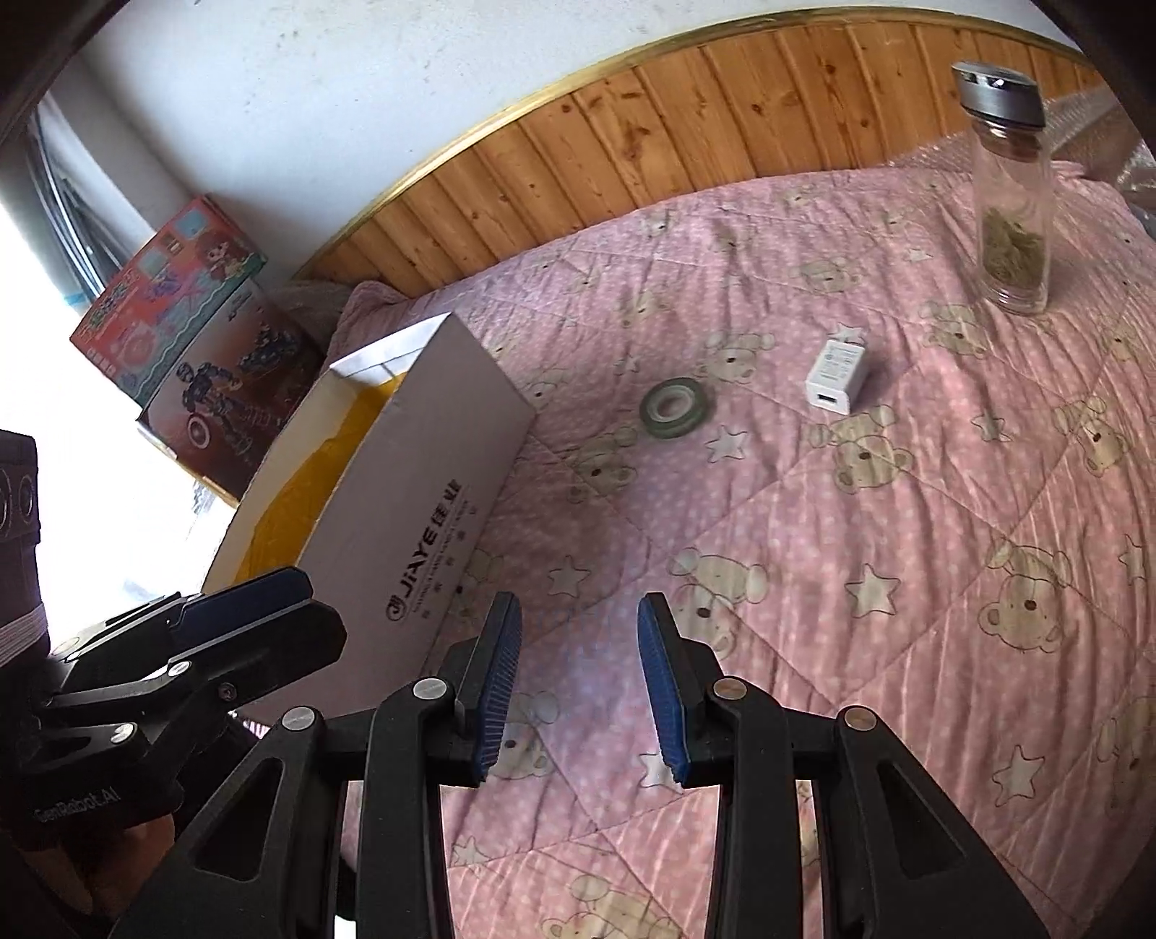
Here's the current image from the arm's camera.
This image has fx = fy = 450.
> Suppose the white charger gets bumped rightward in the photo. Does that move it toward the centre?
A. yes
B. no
B.
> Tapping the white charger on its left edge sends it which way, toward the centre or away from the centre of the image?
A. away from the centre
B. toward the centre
A.
